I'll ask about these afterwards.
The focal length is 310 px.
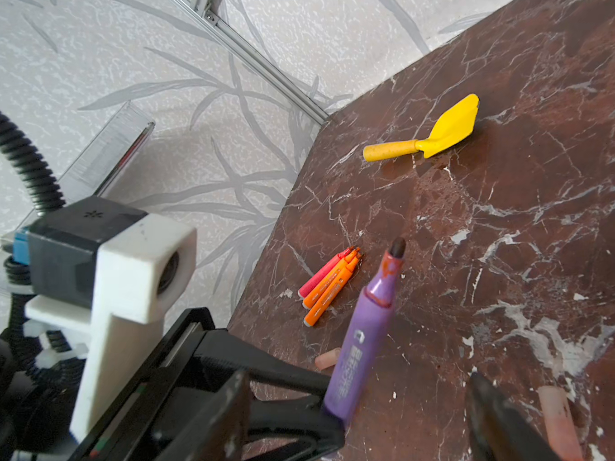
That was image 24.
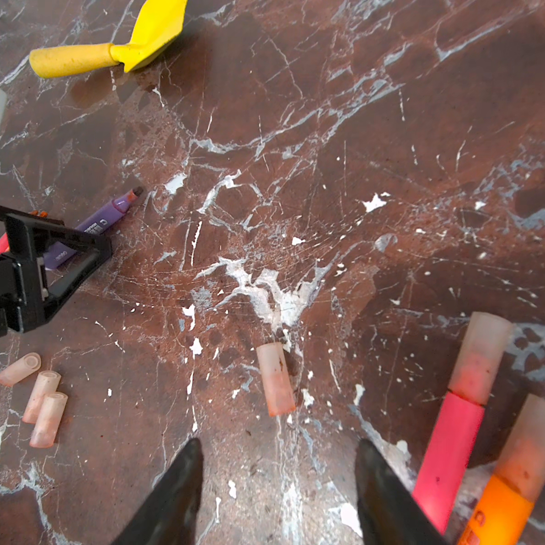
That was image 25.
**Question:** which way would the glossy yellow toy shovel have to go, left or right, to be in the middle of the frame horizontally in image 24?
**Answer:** left

